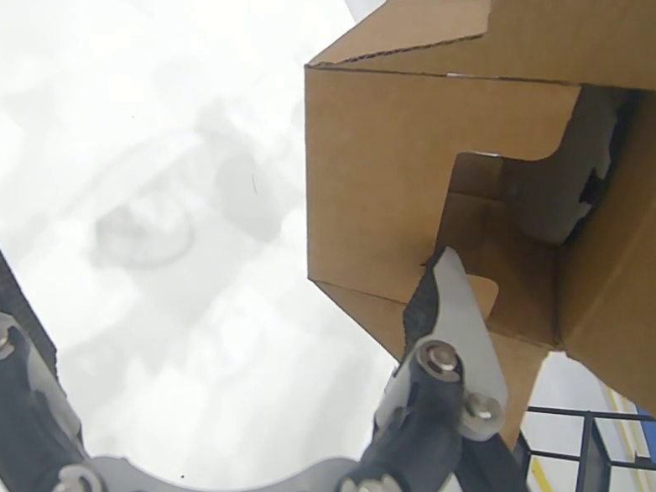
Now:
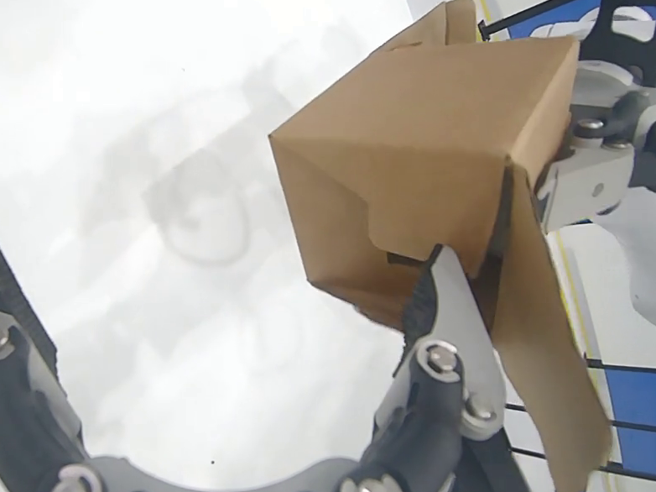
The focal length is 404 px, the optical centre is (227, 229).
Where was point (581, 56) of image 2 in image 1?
hidden
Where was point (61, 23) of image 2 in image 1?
[29, 82]
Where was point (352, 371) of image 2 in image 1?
[330, 375]
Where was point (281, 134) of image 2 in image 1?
moved
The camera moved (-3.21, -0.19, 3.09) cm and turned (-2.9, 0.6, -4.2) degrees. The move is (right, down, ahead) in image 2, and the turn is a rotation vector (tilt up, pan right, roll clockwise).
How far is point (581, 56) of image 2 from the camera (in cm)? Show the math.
Match in image 1: hidden, so can't triangulate
Depth ≈ 20.8 cm
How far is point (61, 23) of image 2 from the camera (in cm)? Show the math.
Match in image 1: (29, 82)
Lens distortion: small
Without the rotation = (29, 82) rotated by (2.9, -0.6, 4.2) degrees = (32, 43)
Disparity in x = 32 - 61 = -29 px
Pixels from centre = 32 - 227 = -195 px
Depth = (focal length * move right - pixels from centre * move ahead) / disparity = (404 * (-3.21) - (-195) * 3.09) / (-29) = (-1296.84 - (-602.55)) / (-29) = -694.29 / (-29) = 23.9 cm
